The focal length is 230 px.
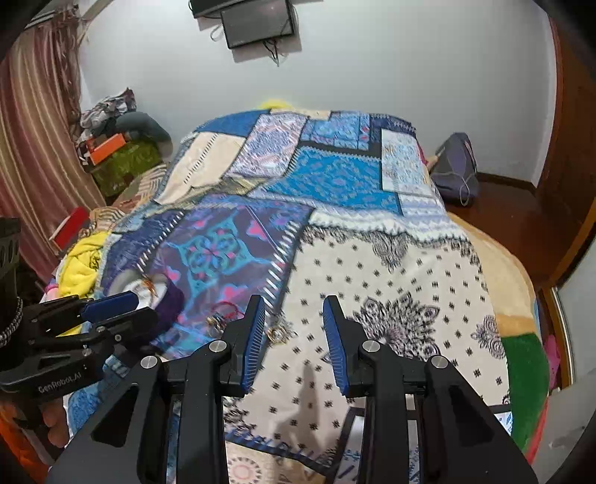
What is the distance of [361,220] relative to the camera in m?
0.32

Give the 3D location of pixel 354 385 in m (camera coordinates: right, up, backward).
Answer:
(0.022, -0.047, -0.065)

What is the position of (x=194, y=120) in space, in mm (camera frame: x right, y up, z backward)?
(-698, 914, -1388)

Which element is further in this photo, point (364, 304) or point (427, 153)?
point (427, 153)

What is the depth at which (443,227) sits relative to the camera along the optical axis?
0.27 m

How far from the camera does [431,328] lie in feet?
0.49

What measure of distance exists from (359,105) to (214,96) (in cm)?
94.3

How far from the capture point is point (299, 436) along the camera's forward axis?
0.14m

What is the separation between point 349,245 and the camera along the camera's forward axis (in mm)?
257

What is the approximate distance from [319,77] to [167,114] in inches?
44.76

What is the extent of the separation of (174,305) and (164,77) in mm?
1738

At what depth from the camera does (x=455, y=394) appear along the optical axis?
1.89 inches

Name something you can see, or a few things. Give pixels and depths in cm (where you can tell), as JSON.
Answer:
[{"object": "striped curtain", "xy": [34, 123]}, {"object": "tray", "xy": [129, 281], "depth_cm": 24.4}, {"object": "backpack", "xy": [456, 168], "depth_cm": 100.7}, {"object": "loose rings", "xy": [218, 320]}]

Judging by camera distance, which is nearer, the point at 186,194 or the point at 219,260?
the point at 219,260

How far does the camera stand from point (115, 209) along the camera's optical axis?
0.83 meters

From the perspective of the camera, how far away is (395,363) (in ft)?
0.22

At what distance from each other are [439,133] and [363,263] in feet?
4.77

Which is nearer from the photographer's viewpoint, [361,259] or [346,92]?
[361,259]
